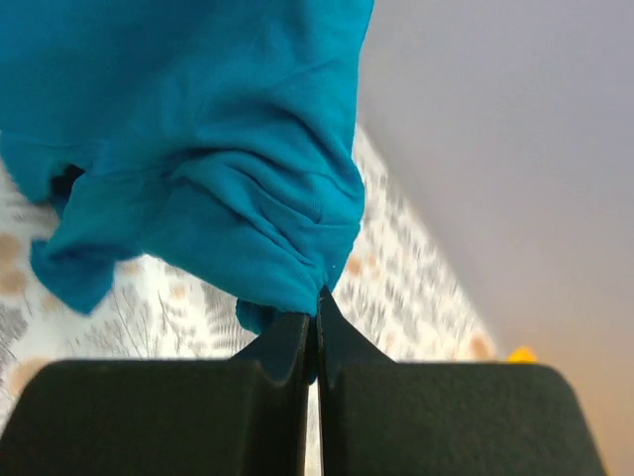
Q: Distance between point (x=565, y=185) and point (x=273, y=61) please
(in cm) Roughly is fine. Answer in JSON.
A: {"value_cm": 52}
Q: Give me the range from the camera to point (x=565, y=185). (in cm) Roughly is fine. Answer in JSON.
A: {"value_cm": 53}
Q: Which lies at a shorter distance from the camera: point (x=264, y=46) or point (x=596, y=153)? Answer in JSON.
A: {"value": "point (x=264, y=46)"}
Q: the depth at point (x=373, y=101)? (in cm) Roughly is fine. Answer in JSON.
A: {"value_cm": 75}
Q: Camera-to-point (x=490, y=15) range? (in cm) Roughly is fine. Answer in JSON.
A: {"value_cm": 54}
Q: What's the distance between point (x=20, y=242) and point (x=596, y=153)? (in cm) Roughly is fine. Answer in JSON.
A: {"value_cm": 70}
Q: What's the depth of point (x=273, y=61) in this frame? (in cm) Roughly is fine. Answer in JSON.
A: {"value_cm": 15}
